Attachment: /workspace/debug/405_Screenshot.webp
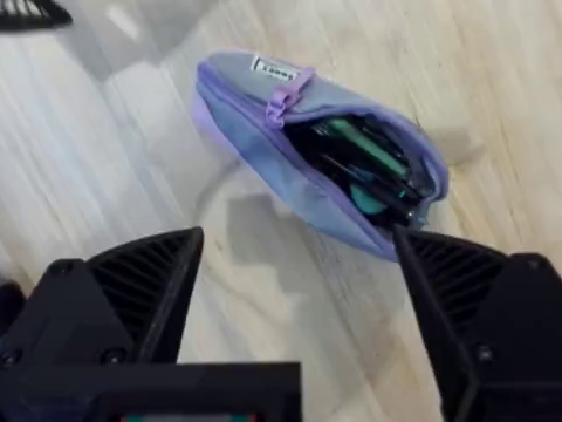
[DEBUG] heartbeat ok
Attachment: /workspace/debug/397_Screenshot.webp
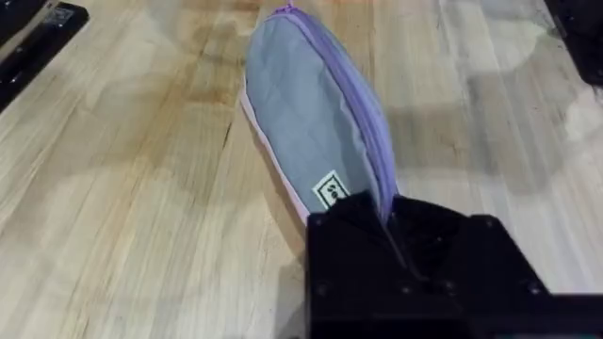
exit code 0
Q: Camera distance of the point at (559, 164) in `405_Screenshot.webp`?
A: Around 37.0 cm.
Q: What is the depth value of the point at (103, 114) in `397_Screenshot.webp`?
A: Around 30.5 cm.
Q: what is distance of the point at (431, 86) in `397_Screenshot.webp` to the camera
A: Around 36.6 cm.
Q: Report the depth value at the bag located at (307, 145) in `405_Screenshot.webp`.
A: Around 31.4 cm.
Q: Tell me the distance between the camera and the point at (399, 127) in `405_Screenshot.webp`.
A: Around 27.8 cm.
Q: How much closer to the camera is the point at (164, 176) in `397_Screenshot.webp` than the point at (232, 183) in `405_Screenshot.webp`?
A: 11.5 cm.
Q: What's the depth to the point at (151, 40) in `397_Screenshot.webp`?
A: Around 35.9 cm.
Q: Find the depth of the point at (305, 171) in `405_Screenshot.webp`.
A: Around 29.7 cm.
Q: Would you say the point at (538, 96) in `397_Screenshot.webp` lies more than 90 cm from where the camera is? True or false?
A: False.
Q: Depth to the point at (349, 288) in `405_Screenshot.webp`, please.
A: Around 40.5 cm.
